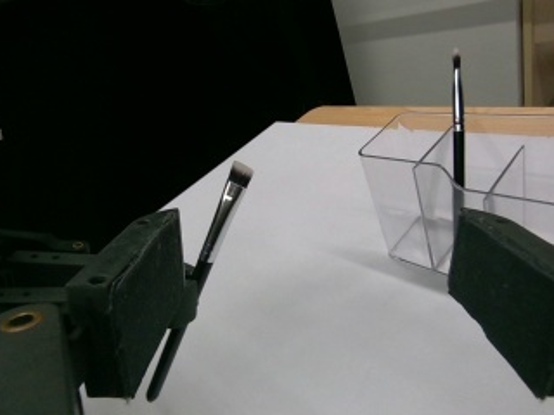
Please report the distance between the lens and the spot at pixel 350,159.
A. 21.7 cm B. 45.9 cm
B.
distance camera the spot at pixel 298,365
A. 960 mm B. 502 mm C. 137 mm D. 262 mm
D.
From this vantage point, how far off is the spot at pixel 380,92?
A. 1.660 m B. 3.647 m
A.
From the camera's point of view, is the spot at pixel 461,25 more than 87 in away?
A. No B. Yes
A.
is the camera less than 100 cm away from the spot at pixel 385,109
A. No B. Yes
B.
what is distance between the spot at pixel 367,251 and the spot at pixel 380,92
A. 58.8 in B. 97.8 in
A.
